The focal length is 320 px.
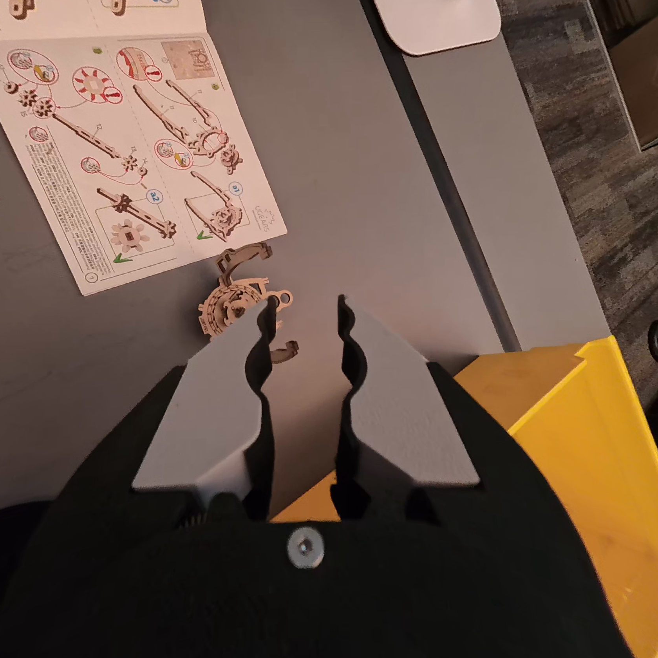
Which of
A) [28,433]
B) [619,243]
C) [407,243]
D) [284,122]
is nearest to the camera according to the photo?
[28,433]

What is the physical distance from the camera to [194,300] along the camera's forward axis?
21.0 cm

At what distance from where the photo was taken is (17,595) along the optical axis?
0.149 feet

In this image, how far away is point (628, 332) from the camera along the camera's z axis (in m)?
1.78

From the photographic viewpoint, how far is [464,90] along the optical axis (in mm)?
332

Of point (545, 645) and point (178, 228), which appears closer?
point (545, 645)

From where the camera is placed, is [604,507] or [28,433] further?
[604,507]

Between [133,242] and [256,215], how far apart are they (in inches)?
3.36

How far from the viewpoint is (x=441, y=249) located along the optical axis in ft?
1.01

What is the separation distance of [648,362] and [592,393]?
2.20m

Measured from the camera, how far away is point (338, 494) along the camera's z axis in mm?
219

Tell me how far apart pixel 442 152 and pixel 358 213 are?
121 millimetres

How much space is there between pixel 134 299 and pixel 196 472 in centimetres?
17.0

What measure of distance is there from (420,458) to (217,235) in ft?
0.66

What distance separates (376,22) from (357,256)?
0.726ft

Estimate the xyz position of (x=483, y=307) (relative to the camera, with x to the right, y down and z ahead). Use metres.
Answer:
(0.153, -0.022, 0.327)

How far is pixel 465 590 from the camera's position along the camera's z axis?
47mm

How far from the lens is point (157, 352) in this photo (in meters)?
0.20

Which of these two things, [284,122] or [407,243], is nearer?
[284,122]

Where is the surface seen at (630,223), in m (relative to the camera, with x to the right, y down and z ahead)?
(1.664, -0.588, 1.861)

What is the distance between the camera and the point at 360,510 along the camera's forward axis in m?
0.21

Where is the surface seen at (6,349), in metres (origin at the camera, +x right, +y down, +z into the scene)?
(-0.181, 0.011, 0.166)

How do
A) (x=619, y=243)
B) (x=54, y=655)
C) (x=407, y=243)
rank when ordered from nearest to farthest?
(x=54, y=655) < (x=407, y=243) < (x=619, y=243)
